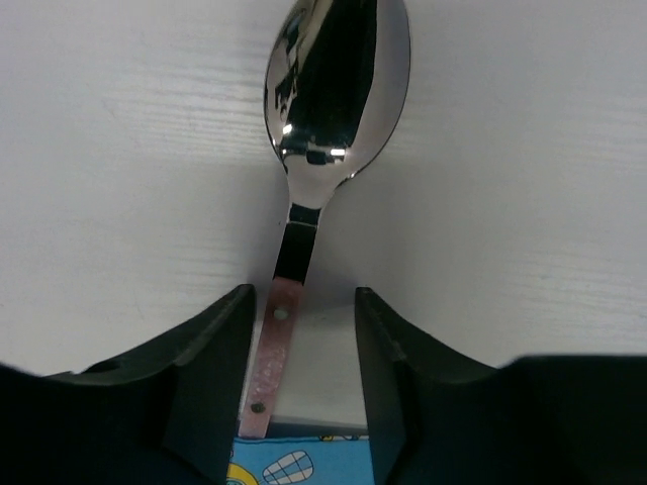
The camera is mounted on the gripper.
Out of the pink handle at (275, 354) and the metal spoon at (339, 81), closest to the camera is the metal spoon.
